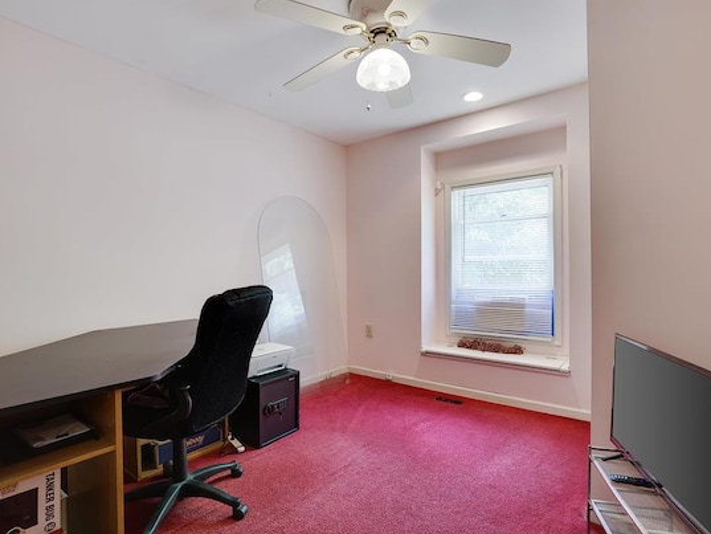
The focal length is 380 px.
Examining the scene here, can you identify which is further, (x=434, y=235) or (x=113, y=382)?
(x=434, y=235)

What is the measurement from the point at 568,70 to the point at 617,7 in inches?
44.1

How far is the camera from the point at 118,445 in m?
1.40

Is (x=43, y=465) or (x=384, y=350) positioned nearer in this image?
(x=43, y=465)

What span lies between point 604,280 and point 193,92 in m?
2.92

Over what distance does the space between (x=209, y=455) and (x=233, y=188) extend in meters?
1.94

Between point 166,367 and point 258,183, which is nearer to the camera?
point 166,367

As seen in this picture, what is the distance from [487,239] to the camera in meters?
3.44

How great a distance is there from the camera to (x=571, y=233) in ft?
9.18

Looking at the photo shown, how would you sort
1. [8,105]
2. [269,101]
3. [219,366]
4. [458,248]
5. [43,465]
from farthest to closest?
[458,248] → [269,101] → [8,105] → [219,366] → [43,465]

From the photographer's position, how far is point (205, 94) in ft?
9.59

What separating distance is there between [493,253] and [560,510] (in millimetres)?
2121

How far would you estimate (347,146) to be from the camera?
4142mm

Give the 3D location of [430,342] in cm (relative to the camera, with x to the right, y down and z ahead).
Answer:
(75, 74, 369)

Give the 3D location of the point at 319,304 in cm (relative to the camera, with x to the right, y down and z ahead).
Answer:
(-34, 37, 376)

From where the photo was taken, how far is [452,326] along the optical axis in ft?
12.0

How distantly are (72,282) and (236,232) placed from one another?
115 centimetres

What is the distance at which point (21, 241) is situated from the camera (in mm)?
2084

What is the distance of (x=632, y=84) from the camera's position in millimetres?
1469

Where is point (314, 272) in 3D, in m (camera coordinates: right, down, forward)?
(-0.39, 0.05, 3.71)

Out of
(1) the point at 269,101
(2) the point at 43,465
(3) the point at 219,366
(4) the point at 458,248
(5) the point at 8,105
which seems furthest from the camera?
(4) the point at 458,248

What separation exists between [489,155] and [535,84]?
31.7 inches

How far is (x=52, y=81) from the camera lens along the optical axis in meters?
2.21
